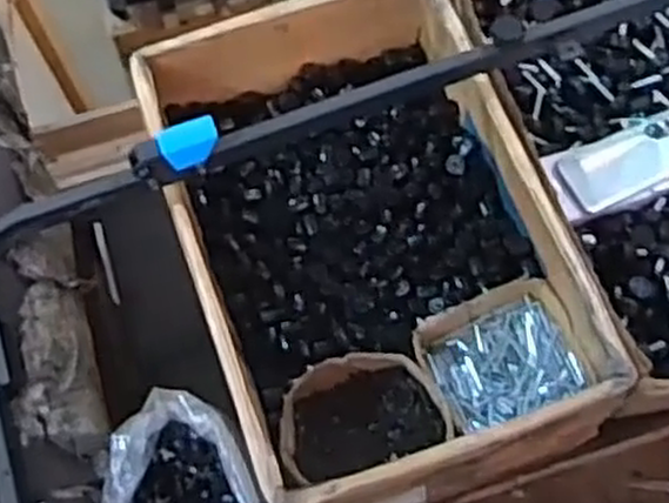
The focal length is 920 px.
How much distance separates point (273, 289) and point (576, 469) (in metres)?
0.387

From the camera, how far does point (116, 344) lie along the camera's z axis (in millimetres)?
1163

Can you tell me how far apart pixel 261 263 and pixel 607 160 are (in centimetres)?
40.9

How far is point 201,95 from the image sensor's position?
1.070 meters

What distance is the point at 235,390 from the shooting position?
32.30 inches

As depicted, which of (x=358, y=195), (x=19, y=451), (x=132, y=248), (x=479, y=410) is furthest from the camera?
(x=132, y=248)

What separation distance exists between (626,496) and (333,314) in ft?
1.206

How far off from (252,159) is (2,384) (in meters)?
0.377

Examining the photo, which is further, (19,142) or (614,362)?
(19,142)

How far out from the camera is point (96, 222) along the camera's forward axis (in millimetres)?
1149

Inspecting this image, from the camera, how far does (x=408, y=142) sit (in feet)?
3.475

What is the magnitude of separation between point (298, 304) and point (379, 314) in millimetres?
88

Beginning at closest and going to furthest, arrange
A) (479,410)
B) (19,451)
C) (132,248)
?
(19,451) → (479,410) → (132,248)

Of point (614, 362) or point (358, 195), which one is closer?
point (614, 362)

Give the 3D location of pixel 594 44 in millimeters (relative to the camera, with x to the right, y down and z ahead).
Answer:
(310, -247, 1089)

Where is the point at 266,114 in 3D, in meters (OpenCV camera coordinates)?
(-0.079, -0.159, 1.072)

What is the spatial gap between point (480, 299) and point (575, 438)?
17.5cm

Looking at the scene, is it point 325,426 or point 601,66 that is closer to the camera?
point 325,426

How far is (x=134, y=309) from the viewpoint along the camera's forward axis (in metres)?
1.172

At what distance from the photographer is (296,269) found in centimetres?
100.2

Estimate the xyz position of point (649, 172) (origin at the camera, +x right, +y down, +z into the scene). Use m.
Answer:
(0.363, -0.092, 1.049)

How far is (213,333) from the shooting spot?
852 mm

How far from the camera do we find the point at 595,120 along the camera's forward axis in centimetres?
106.9
